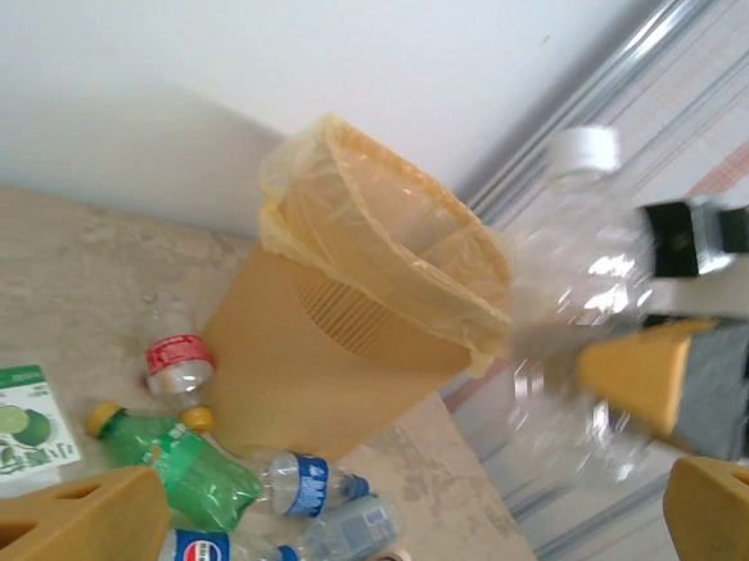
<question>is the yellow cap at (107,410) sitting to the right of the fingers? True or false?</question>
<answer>False</answer>
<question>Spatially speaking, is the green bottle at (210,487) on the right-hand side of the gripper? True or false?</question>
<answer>False</answer>
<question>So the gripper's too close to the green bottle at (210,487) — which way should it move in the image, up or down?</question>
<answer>Up</answer>
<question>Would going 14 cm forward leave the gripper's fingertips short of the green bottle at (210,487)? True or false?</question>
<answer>True</answer>
